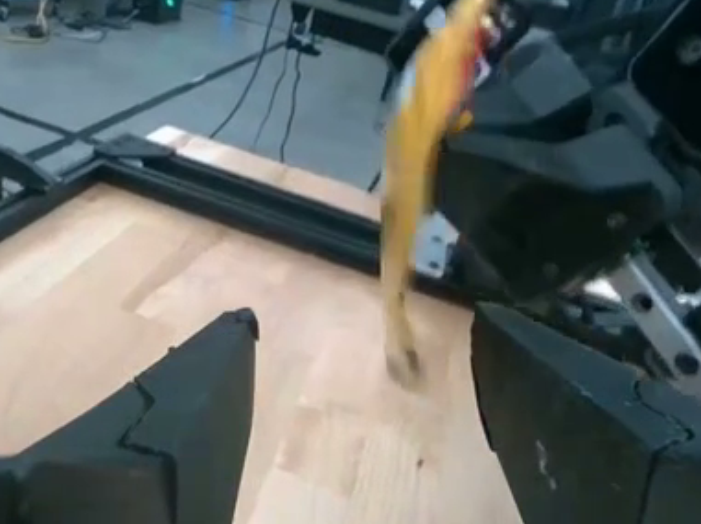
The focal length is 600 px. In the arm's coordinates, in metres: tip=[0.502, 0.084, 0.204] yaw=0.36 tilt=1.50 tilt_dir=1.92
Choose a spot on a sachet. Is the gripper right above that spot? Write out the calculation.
Sachet: pixel (436, 81)
Where the gripper would land: below the image
Error right in the image ≈ 0.013 m
Error up in the image ≈ 0.049 m
Image right, in the arm's axes = (cos(yaw), sin(yaw)) = (cos(0.36), sin(0.36)) = (0.936, 0.352)
Image up, in the arm's axes = (-sin(yaw), cos(yaw)) = (-0.352, 0.936)
Move = error right × image right + error up × image up = 0.013 × (0.936, 0.352) + 0.049 × (-0.352, 0.936) = (-0.005, 0.050) m
New position = tip + move = (0.502, 0.084) + (-0.005, 0.050) = (0.497, 0.134) m
Length of the move = √((-0.005)² + 0.050²) = 0.050 m
Lined up (within 0.02 m)? 0.050 ≥ 0.02, so no
